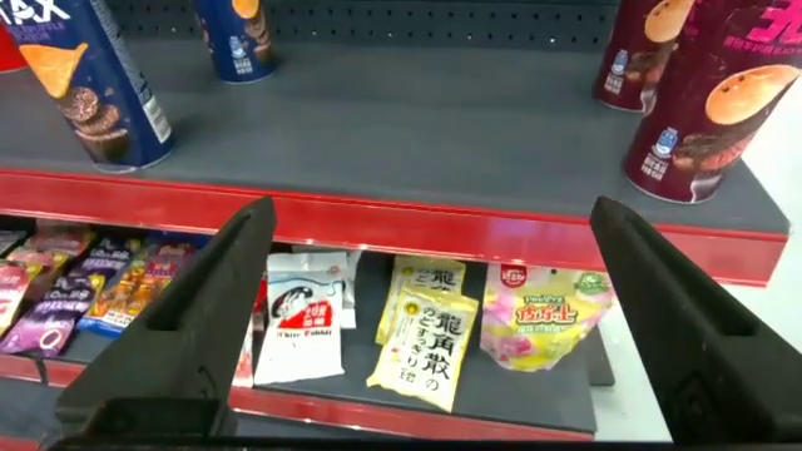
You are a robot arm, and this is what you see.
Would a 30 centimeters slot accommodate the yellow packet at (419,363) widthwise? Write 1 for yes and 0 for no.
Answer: 1
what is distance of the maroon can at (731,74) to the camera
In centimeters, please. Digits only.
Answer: 23.6
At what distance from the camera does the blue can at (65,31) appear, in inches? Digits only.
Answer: 9.7
